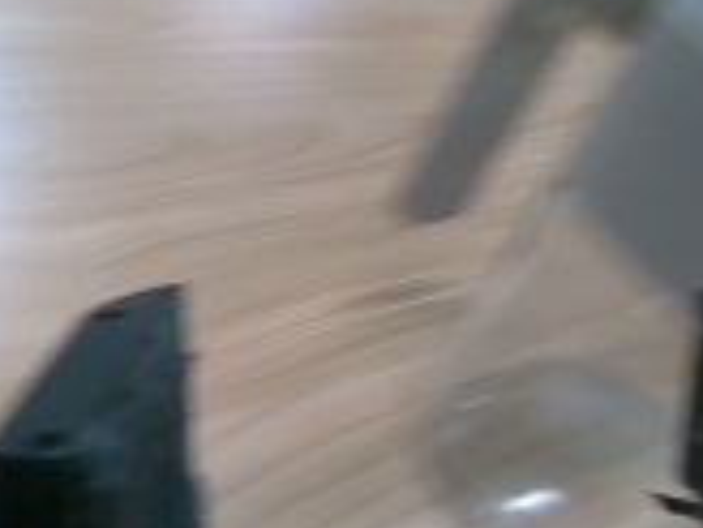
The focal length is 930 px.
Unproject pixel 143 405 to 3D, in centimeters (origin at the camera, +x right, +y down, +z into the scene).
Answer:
(-1.8, 1.3, 8.2)

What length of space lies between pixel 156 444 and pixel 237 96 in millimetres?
214

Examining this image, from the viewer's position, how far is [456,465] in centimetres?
19.5

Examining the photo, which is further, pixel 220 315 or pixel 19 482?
pixel 220 315

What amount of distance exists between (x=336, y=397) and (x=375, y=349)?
2.1 centimetres

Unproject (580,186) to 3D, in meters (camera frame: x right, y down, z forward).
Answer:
(0.040, -0.013, 0.163)

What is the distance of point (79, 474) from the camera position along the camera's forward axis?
0.069 meters

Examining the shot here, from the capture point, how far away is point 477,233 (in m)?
0.273

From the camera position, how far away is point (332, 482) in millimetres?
183

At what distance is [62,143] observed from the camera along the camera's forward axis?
240mm

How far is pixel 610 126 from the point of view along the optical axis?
0.158 metres

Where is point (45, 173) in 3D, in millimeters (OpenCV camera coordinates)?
(-75, -22, 229)

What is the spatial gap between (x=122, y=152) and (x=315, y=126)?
0.219 feet

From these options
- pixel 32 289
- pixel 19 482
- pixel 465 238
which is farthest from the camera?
pixel 465 238

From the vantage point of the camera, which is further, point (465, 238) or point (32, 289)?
point (465, 238)

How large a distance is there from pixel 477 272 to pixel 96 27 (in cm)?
14.0

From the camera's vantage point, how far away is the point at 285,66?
314 mm

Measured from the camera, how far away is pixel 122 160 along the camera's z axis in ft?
0.797

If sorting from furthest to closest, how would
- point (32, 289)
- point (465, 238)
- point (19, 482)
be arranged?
point (465, 238) > point (32, 289) > point (19, 482)

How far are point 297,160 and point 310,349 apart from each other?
0.078 m

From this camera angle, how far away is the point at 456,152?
214mm

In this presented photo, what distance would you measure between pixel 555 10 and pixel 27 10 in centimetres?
17.0
